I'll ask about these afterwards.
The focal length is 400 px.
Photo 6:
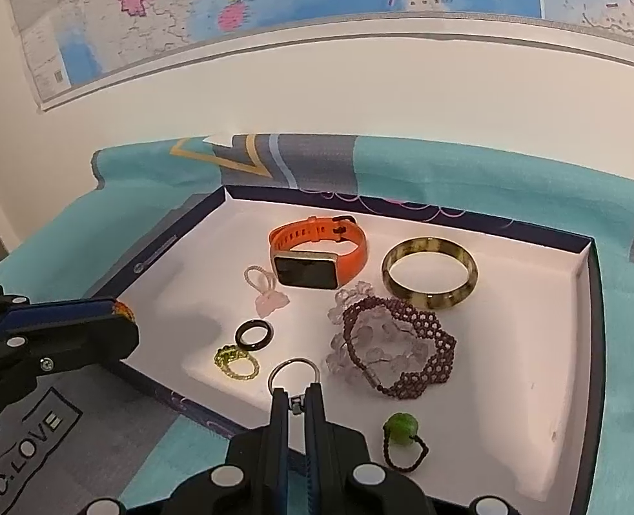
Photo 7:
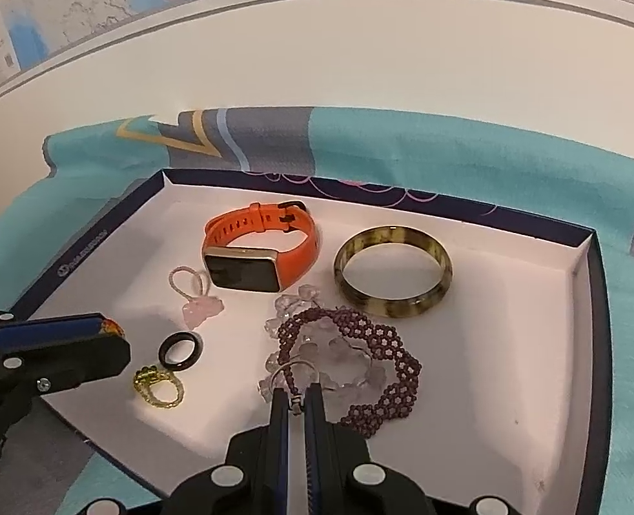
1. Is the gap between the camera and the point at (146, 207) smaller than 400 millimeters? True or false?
True
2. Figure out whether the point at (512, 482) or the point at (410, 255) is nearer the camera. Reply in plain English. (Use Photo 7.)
The point at (512, 482), it seems.
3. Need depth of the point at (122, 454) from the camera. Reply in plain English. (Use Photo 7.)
The depth is 146 millimeters.
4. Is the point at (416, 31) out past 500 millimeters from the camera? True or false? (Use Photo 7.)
False
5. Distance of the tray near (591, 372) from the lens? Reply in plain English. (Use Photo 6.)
Depth: 151 millimeters.
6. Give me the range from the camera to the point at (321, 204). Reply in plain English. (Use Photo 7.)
Around 243 millimeters.
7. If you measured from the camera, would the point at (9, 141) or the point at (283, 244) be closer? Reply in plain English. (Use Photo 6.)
Closer: the point at (283, 244)
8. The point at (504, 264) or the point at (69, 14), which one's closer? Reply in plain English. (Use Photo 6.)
The point at (504, 264), it seems.
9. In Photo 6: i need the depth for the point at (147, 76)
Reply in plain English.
Maybe 431 millimeters.
